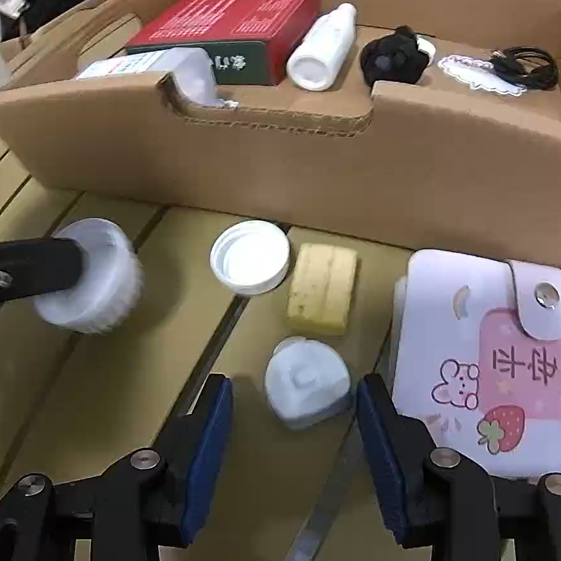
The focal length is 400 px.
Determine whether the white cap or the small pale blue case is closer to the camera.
the small pale blue case
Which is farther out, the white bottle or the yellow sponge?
the white bottle
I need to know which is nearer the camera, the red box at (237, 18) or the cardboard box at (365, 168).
the cardboard box
